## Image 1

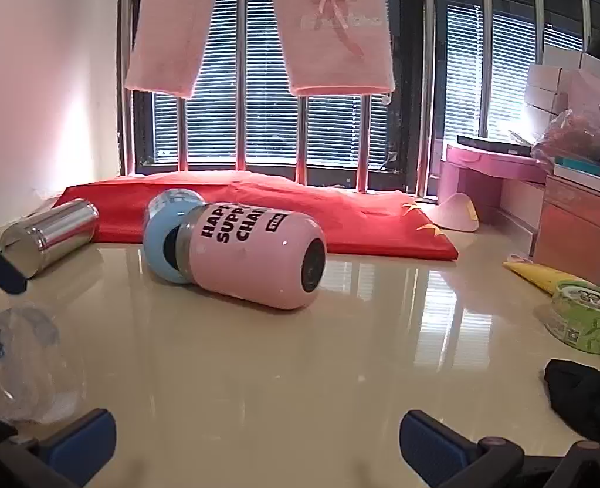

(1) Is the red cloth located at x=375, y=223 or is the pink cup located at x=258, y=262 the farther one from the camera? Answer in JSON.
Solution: {"result": "red cloth"}
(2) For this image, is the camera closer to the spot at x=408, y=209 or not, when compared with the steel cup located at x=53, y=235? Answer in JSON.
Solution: {"result": false}
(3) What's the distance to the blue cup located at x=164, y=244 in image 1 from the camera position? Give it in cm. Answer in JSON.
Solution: {"result_cm": 37.8}
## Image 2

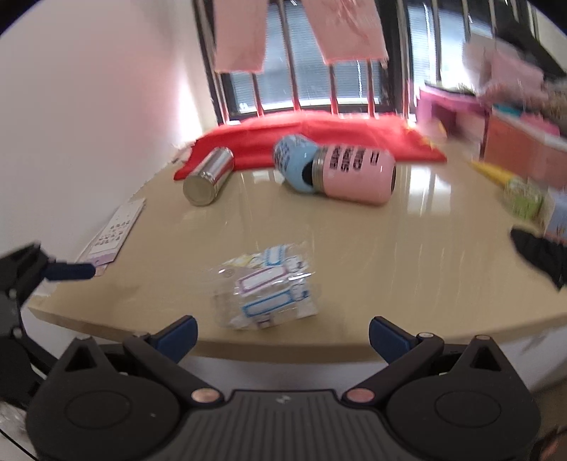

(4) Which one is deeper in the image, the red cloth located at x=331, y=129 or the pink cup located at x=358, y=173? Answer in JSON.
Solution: {"result": "red cloth"}
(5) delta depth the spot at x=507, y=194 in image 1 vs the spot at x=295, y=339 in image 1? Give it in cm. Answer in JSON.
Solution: {"result_cm": 39.4}
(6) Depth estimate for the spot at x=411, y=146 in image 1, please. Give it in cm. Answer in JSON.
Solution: {"result_cm": 92.9}
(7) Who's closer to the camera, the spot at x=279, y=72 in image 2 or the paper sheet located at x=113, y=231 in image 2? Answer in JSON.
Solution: {"result": "paper sheet located at x=113, y=231 in image 2"}
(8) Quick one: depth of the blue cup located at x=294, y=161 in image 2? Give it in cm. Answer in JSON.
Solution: {"result_cm": 38.3}
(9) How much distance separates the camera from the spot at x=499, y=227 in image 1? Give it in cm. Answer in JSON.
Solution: {"result_cm": 70.8}
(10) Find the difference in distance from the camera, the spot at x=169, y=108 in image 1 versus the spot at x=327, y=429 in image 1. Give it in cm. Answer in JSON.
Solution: {"result_cm": 73.6}
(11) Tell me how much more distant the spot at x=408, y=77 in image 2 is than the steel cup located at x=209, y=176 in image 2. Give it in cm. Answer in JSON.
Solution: {"result_cm": 26.3}
